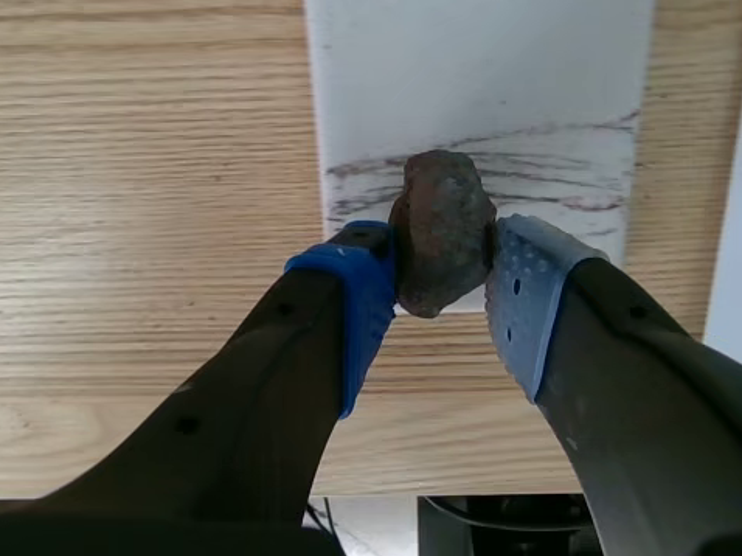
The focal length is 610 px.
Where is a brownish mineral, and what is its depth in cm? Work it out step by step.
Pixel: (441, 205)
Endpoints: (395, 238), (491, 227)
Span in the image = √((491 − 395)² + (238 − 227)²) = 97 px
Physical span ≈ 2.0 cm
Depth = focal length × physical span ÷ span in the image = 610 × 2.0 ÷ 97 = 12.6 cm
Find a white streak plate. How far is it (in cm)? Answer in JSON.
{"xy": [483, 31], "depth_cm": 10.5}
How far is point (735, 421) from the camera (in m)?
0.074
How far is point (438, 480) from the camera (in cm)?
16.5
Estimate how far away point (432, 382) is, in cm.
15.2
